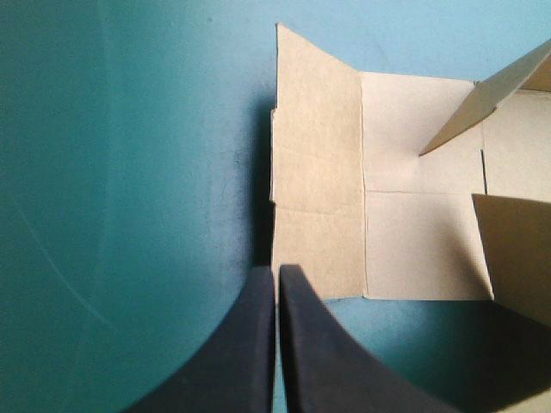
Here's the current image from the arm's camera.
What's the camera depth reading for the spot at pixel (377,61), in centimetres? No need to be exact. Write numbers in words.
Answer:
thirty-five centimetres
In this picture, how far from the camera is the spot at pixel (367,364), in centimetres? No need to be exact. Write numbers in words.
Answer:
seven centimetres
At what distance from the camera does the spot at pixel (477,148) appear, in centimetres? No need to be exact. Write numbers in words.
Answer:
thirty-three centimetres
Tell me which of the spot at pixel (145,373) and the spot at pixel (301,321) is more distant from the lens.
Answer:
the spot at pixel (145,373)
Roughly how far is the spot at pixel (416,255) from the spot at pixel (367,364) in the actual scene, in centimetres? No need to be exact. Write numbers in words.
Answer:
twenty-five centimetres
Depth of the spot at pixel (479,378) from the viewer, in centimetres? No need to be exact. Write numbers in words.
Answer:
thirty-one centimetres
